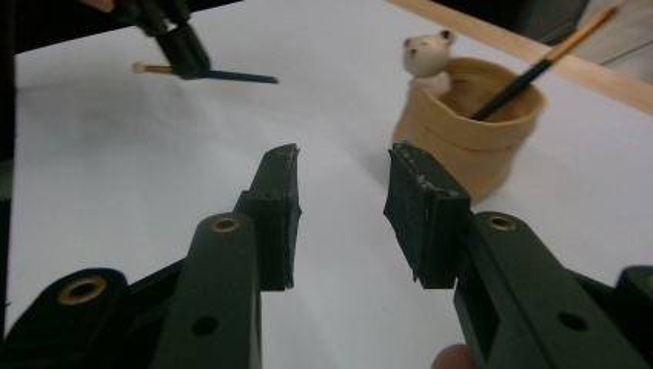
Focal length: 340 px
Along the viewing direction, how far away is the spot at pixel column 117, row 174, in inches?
The camera is 10.8 inches from the spot at pixel column 117, row 174.
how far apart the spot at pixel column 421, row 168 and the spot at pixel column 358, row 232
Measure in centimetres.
14.0 centimetres
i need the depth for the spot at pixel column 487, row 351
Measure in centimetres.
It's about 6.5 centimetres away.
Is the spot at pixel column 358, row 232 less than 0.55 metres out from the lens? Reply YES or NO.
YES
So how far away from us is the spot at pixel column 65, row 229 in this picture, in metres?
Somewhere near 0.237 metres.
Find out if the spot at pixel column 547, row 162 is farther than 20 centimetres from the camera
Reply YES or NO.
YES
